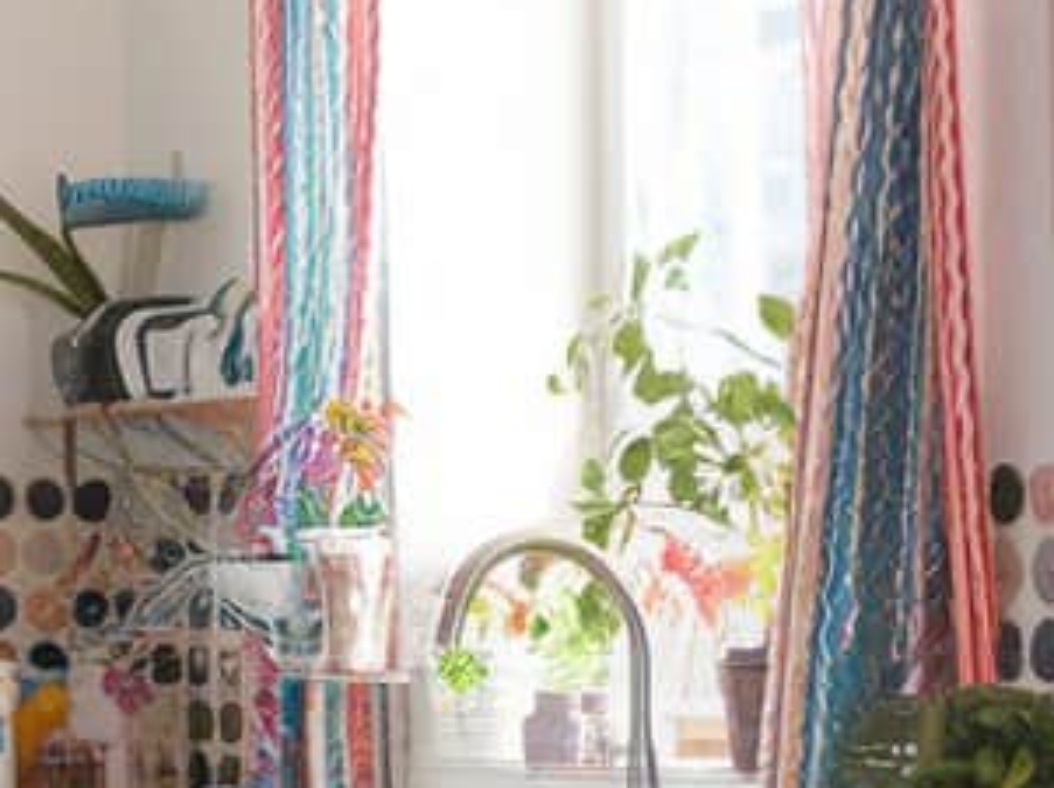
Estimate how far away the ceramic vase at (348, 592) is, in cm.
478.5
